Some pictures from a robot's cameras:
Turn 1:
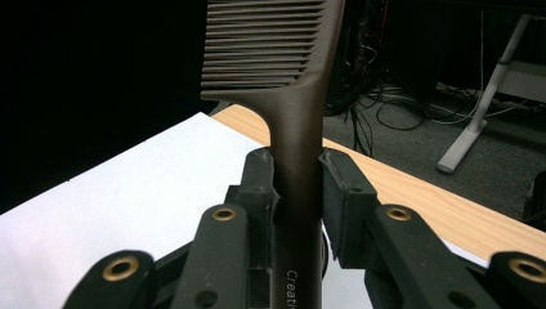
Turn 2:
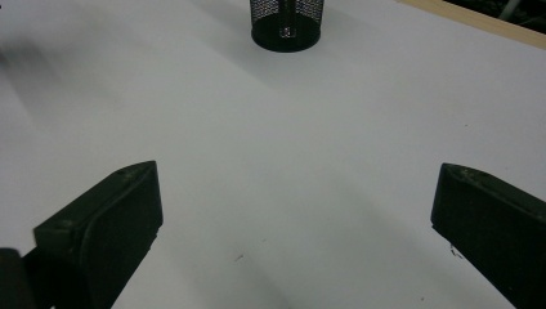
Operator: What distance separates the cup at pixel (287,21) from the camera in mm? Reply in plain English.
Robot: Its depth is about 287 millimeters.
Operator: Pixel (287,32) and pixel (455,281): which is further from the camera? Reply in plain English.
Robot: The farther one is pixel (287,32).
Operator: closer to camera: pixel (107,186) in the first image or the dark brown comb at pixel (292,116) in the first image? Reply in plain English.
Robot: Closer: the dark brown comb at pixel (292,116) in the first image
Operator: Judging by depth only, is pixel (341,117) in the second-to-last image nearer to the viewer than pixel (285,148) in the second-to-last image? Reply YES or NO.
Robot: NO
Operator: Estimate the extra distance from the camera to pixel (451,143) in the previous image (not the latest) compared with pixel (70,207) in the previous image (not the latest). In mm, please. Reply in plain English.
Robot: I'd say 1030 millimeters.
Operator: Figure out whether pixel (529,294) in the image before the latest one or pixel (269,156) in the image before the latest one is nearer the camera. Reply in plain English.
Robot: Should be pixel (529,294) in the image before the latest one.
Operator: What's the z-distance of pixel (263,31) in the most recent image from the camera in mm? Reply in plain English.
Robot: About 306 millimeters from the camera.
